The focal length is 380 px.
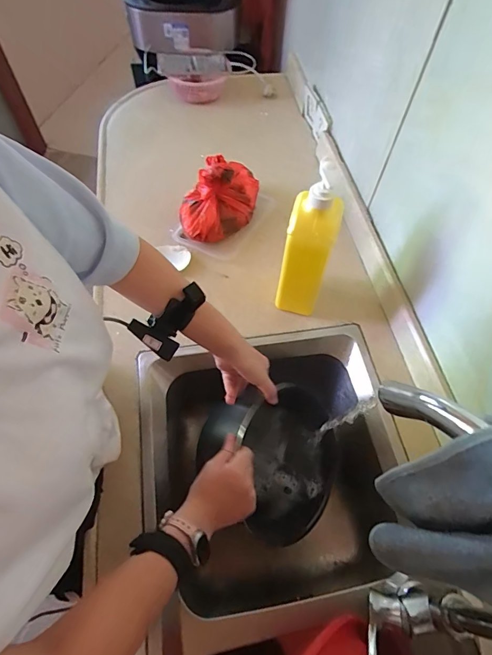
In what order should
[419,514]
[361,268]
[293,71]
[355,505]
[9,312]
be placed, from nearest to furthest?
[9,312] < [419,514] < [355,505] < [361,268] < [293,71]

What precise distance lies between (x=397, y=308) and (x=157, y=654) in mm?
608

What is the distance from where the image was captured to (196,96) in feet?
3.281

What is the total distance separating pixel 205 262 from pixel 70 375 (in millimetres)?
482

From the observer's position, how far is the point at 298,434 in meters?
0.682

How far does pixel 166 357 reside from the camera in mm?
509

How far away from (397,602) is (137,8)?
1.384 meters

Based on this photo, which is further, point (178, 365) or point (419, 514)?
point (178, 365)

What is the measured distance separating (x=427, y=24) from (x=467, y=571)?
3.333ft

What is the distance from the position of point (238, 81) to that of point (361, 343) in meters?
0.845

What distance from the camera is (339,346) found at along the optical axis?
685mm

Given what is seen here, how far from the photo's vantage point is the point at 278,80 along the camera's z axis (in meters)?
1.038

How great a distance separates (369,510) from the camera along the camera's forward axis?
645 mm

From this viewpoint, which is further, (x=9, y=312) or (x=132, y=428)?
(x=132, y=428)

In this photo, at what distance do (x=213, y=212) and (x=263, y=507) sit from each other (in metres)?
0.546

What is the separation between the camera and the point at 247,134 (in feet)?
3.368

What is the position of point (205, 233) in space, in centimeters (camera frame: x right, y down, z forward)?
(-8.1, -18.8, 76.4)

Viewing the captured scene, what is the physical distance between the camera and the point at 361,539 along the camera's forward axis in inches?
25.20

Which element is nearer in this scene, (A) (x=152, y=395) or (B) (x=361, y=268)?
(A) (x=152, y=395)

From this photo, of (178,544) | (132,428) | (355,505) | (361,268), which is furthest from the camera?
(361,268)

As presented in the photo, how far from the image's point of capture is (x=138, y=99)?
102.5cm

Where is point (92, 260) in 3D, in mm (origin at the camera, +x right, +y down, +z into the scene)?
(-165, -73, 412)

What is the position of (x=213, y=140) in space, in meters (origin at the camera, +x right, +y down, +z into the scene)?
(-0.087, -0.509, 1.035)
